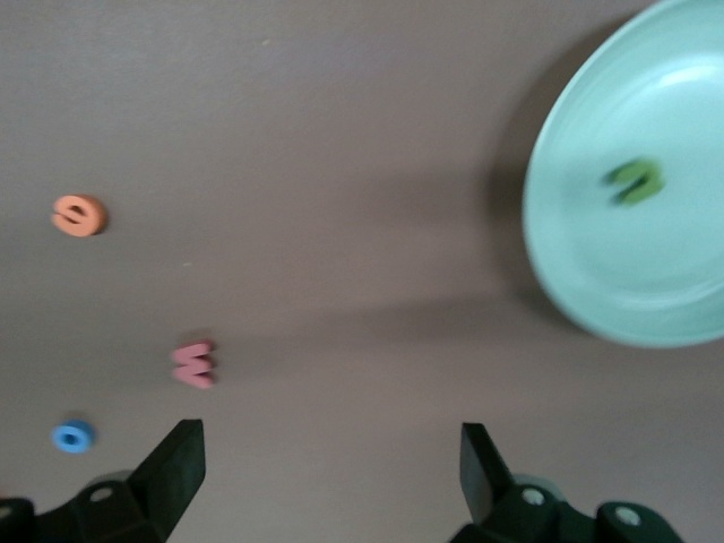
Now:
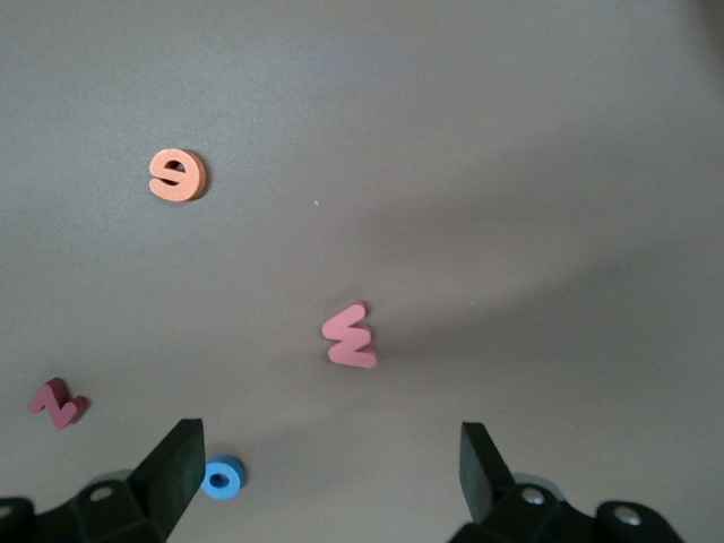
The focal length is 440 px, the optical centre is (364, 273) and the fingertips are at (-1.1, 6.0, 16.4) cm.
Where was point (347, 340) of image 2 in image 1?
[190, 366]
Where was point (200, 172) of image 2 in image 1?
[99, 220]
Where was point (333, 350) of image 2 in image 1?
[176, 370]
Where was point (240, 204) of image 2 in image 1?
[130, 244]
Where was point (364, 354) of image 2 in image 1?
[201, 378]
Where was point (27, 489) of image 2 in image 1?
out of view
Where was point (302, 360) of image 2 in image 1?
[153, 371]
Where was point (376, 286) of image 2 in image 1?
[222, 332]
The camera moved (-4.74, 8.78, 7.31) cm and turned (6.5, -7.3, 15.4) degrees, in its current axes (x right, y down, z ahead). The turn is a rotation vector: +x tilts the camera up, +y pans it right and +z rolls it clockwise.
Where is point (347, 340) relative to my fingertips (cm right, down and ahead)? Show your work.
Match in image 1: (190, 366)
Lens distortion: small
With the camera's turn undone = (190, 366) rotated by (-6.5, 7.3, -15.4) degrees = (283, 451)
Parallax in y = 451 − 340 = 111 px
Pixels from centre = 451 − 273 = 178 px
Depth = (focal length × move down − pixels from centre × move ahead) / parallax = (440 × 8.78 − 178 × 7.31) / 111 = (3863.2 − 1301.18) / 111 = 2562.02 / 111 = 23.1 cm
Right of the camera = (x − centre x) × depth / focal length = (347 − 364) × 23.1 / 440 = -0.9 cm
Down from the camera = (y − centre y) × depth / focal length = (340 − 273) × 23.1 / 440 = 3.5 cm
Offset = (right, down, depth) − fingertips = (-0.9, 3.5, 23.1) − (-1.1, 6.0, 16.4) = (0.2, -2.5, 6.7) cm
Between the fingers? no
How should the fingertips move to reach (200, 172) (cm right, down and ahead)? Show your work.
Match in image 1: (99, 220)
Lens distortion: small
With the camera's turn undone = (99, 220) rotated by (-6.5, 7.3, -15.4) degrees = (172, 332)
Parallax in y = 332 − 172 = 160 px
Pixels from centre = 332 − 273 = 59 px
Depth = (focal length × move down − pixels from centre × move ahead) / parallax = (440 × 8.78 − 59 × 7.31) / 160 = (3863.2 − 431.29) / 160 = 3431.91 / 160 = 21.4 cm
Right of the camera = (x − centre x) × depth / focal length = (200 − 364) × 21.4 / 440 = -8.0 cm
Down from the camera = (y − centre y) × depth / focal length = (172 − 273) × 21.4 / 440 = -4.9 cm
Offset = (right, down, depth) − fingertips = (-8.0, -4.9, 21.4) − (-1.1, 6.0, 16.4) = (-6.9, -10.9, 5.0) cm
Between the fingers? no
